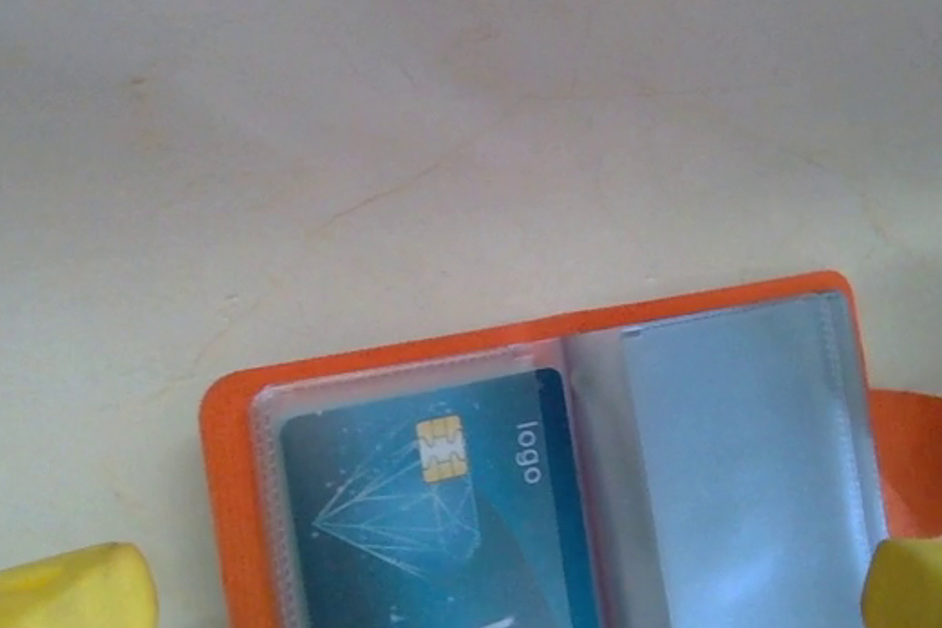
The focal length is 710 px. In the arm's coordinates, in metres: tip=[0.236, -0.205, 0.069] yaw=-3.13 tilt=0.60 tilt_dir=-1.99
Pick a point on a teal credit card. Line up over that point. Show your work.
Teal credit card: pixel (431, 567)
Where the gripper would land: (472, 546)
Error right in the picture ~ -0.007 m
Error up in the picture ~ -0.003 m
Picture right, in the arm's axes = (cos(yaw), sin(yaw)) = (cos(-3.13), sin(-3.13)) = (-1.000, -0.012)
Picture up, in the arm's axes = (-sin(yaw), cos(yaw)) = (0.012, -1.000)
Move = error right * picture right + error up * picture up = -0.007 * (-1.000, -0.012) + (-0.003) * (0.012, -1.000) = (0.007, 0.003) m
Target = tip + move = (0.236, -0.205) + (0.007, 0.003) = (0.243, -0.202) m
Length of the move = sqrt(0.007**2 + 0.003**2) = 0.008 m
Lined up to begin with (within 0.02 m)? 0.008 < 0.02, so yes
